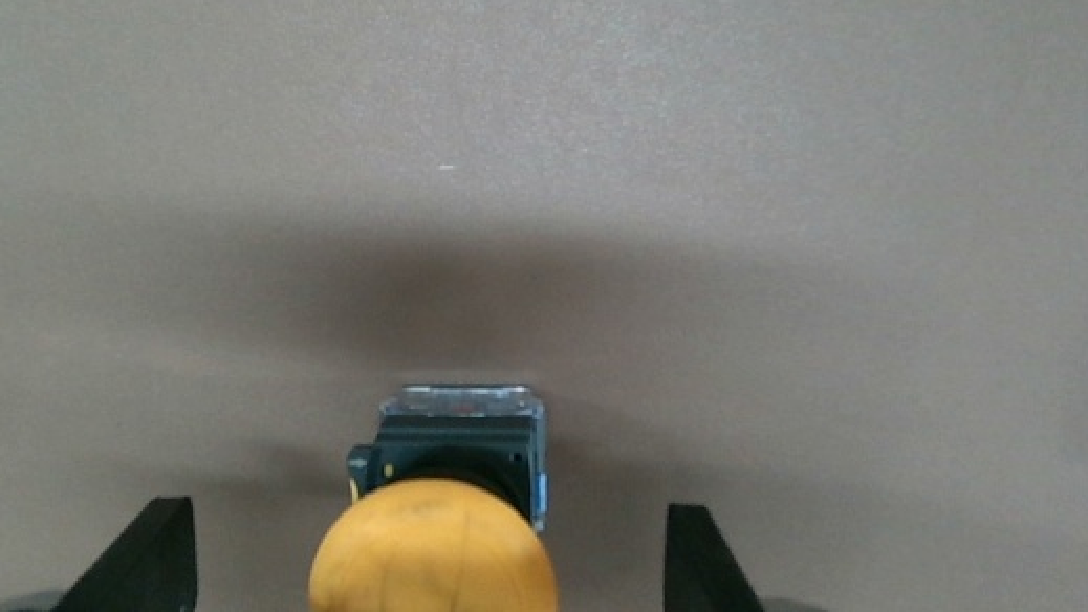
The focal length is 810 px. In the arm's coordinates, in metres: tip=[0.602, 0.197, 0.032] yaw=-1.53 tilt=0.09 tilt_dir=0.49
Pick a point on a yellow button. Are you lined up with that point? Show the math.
Yellow button: at (437, 600)
Where the gripper would land: (438, 524)
Offset right in the image ≈ 0.004 m
Offset up in the image ≈ 0.005 m (as if seen from straight overhead; perspective puts the point's pixel below the landing spot)
Image right, in the arm's axes = (cos(yaw), sin(yaw)) = (cos(-1.53), sin(-1.53)) = (0.041, -0.999)
Image up, in the arm's axes = (-sin(yaw), cos(yaw)) = (0.999, 0.041)
Move = offset right × image right + offset up × image up = 0.004 × (0.041, -0.999) + 0.005 × (0.999, 0.041) = (0.005, -0.004) m
Target = tip + move = (0.602, 0.197) + (0.005, -0.004) = (0.607, 0.193) m
Distance to move = √(0.005² + (-0.004)²) = 0.006 m
Lined up (within 0.02 m)? 0.006 < 0.02, so yes
